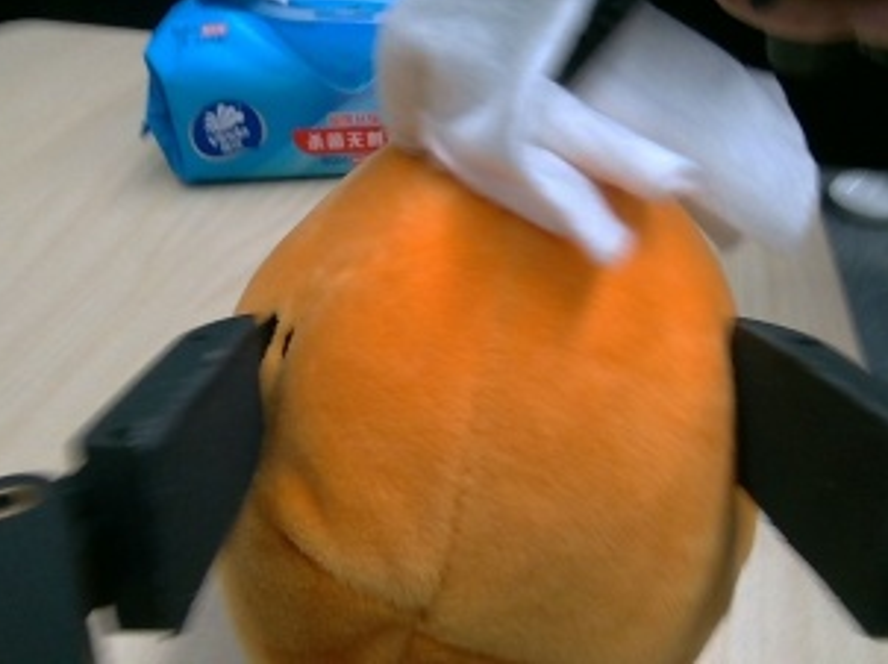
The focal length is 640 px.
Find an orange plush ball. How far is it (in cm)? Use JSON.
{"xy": [498, 515], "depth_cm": 7.8}
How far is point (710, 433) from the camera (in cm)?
8.7
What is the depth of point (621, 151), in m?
0.101
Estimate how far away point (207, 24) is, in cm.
30.0
